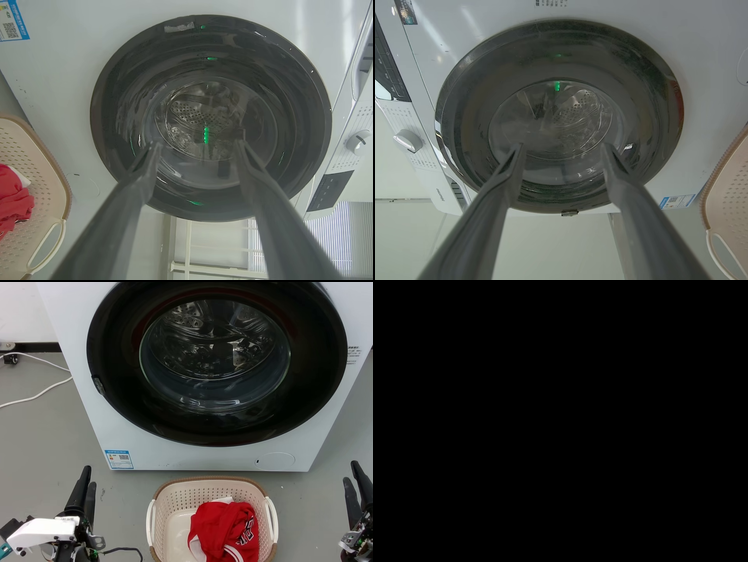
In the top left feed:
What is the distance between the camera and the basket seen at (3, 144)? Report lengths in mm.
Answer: 402 millimeters.
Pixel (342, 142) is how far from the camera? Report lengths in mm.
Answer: Approximately 403 millimeters.
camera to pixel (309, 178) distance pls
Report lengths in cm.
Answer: Looks like 40.4 centimeters.
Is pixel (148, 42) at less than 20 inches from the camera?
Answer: Yes
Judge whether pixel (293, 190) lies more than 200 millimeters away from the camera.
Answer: Yes
